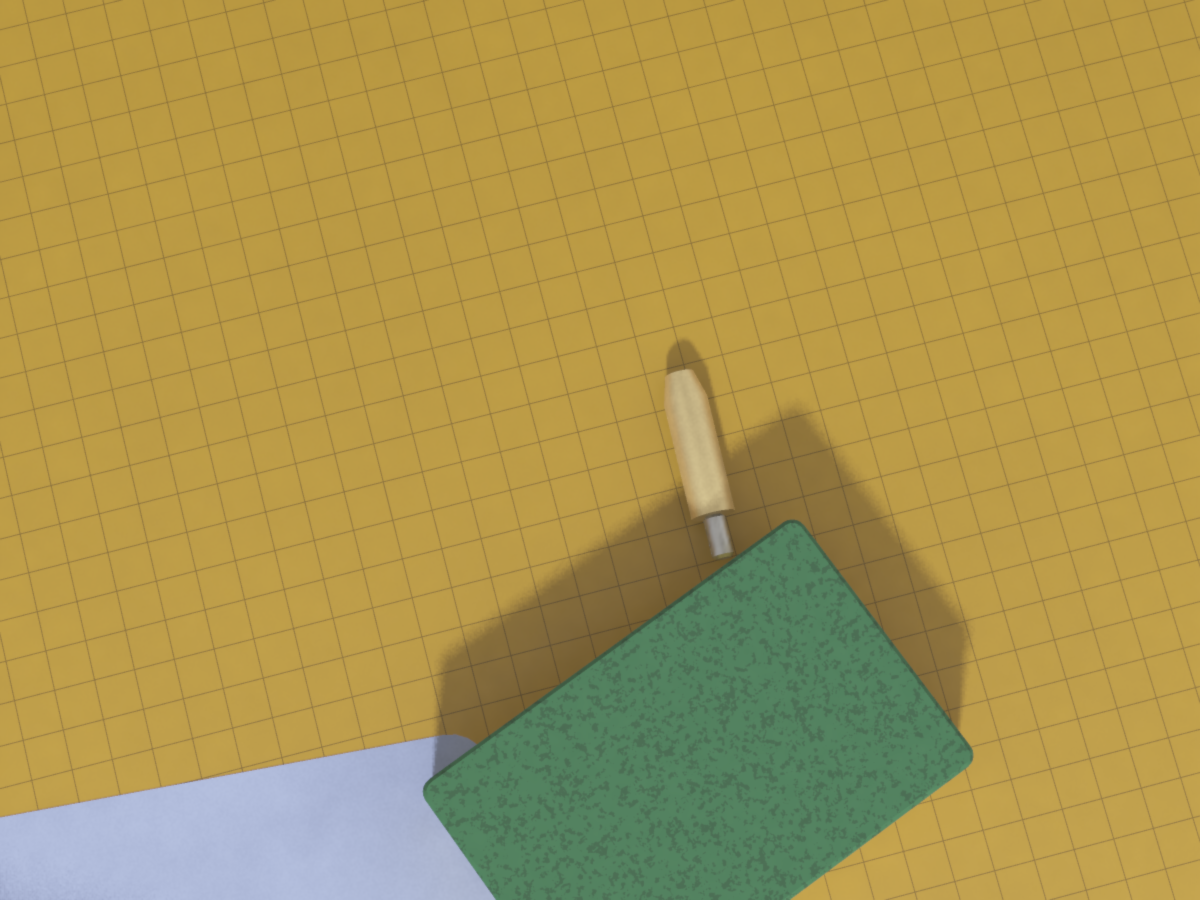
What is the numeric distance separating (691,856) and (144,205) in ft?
0.71

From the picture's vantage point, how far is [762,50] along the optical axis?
65.7 cm

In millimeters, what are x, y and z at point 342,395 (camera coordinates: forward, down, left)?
(639, -14, 65)

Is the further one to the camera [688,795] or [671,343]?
[671,343]

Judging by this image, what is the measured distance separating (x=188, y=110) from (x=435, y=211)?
6.9cm

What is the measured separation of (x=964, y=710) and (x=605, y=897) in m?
0.10

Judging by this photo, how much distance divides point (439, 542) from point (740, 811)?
0.10m

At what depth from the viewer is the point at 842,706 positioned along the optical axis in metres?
0.59

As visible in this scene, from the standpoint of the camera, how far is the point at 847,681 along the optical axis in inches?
23.35

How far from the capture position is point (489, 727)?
0.62 meters

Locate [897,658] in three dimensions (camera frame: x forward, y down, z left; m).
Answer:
(0.594, 0.049, -0.070)

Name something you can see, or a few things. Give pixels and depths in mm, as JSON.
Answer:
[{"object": "sponge", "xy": [708, 747], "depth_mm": 590}]

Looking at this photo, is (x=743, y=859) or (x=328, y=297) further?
(x=328, y=297)

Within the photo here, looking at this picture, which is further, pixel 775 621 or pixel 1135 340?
pixel 1135 340

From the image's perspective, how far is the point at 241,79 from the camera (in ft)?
2.15

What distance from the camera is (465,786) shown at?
0.59m

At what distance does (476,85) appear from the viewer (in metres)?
0.66

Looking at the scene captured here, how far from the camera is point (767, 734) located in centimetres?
59.1
